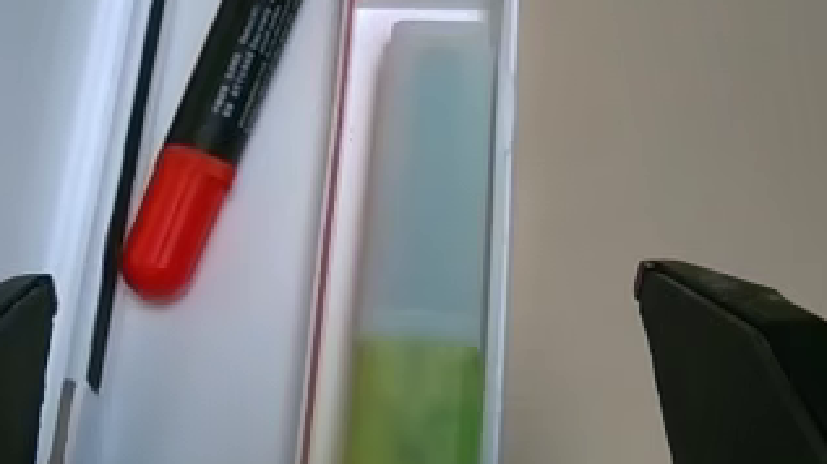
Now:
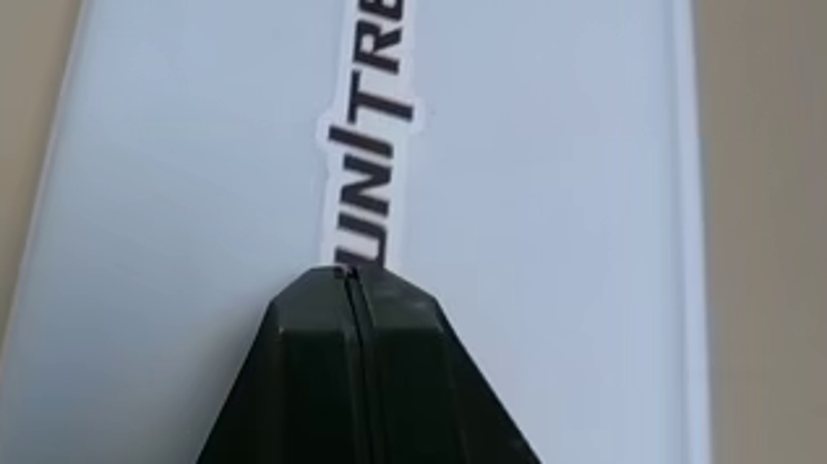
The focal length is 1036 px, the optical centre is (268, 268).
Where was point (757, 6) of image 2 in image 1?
out of view
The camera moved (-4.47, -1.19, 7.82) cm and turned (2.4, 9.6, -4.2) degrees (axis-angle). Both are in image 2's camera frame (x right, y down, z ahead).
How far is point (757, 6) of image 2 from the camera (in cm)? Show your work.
Same point in image 1: out of view, so can't triangulate
Depth by eye ≈ 18.5 cm
